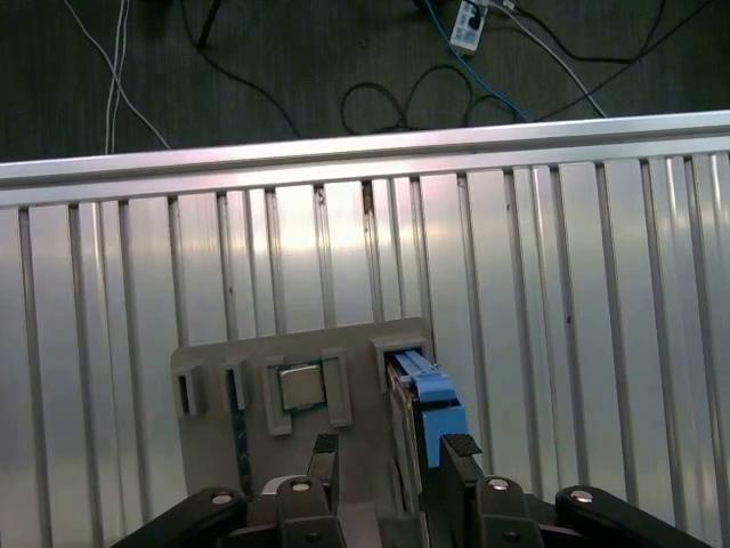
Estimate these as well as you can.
Input: What is the 3D position of the processor chip relative to the camera, given as x, y, z in cm with axes x right, y down, z forward?
Output: -4.9, 8.6, 35.1
